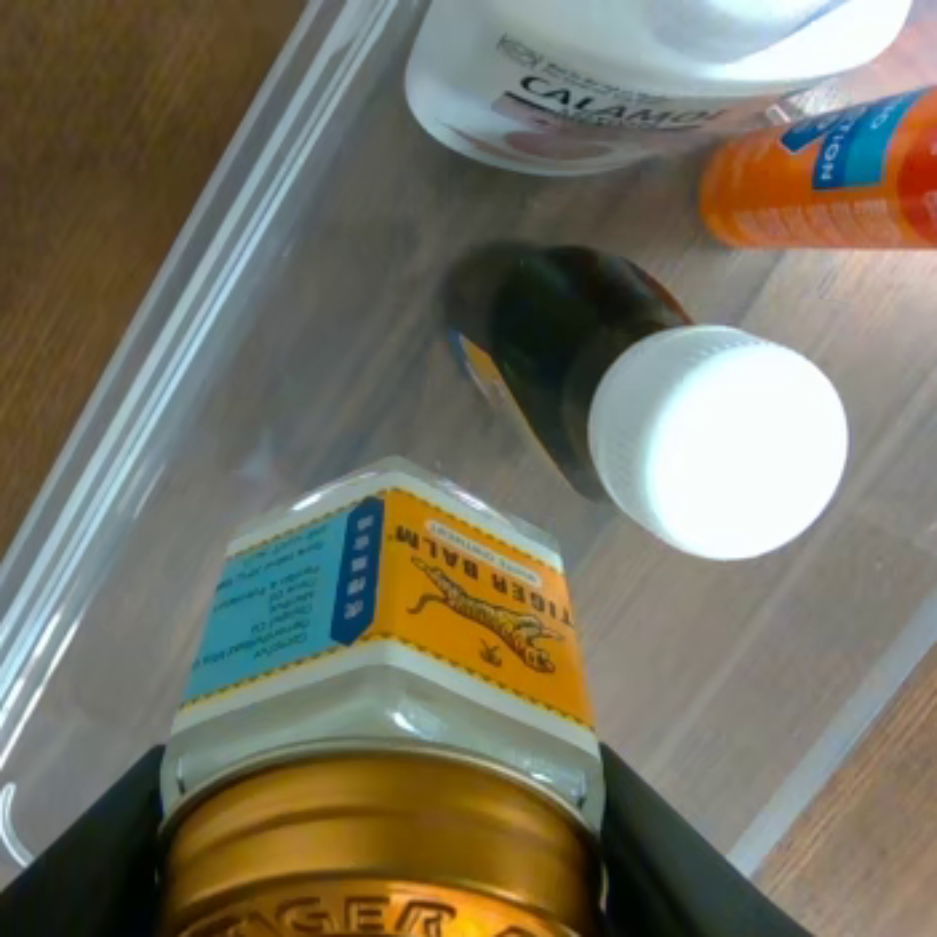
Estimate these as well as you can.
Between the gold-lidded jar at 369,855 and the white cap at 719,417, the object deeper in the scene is the white cap.
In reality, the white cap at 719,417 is 3.4 cm wide.
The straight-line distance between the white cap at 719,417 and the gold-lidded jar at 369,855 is 7.2 cm.
